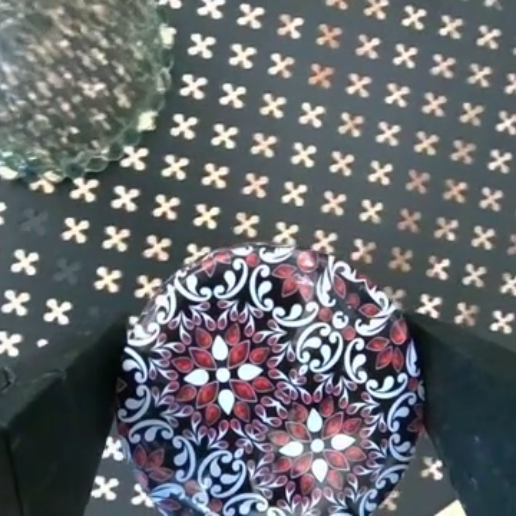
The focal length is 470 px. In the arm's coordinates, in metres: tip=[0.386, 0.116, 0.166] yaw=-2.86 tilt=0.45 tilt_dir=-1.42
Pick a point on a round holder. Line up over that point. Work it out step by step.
Round holder: at (273, 380)
Spot straight below the gripper: (267, 344)
Error right in the image: about -0.003 m
Error up in the image: about -0.005 m
Image right, in the arm's axes = (cos(yaw), sin(yaw)) = (cos(-2.86), sin(-2.86)) = (-0.961, -0.278)
Image up, in the arm's axes = (-sin(yaw), cos(yaw)) = (0.278, -0.961)
Move = error right * image right + error up * image up = -0.003 * (-0.961, -0.278) + (-0.005) * (0.278, -0.961) = (0.001, 0.006) m
Target = tip + move = (0.386, 0.116) + (0.001, 0.006) = (0.387, 0.122) m
Distance to move = sqrt(0.001^2 + 0.006^2) = 0.006 m
Lined up before moving (within 0.02 m)? 0.006 < 0.02, so yes
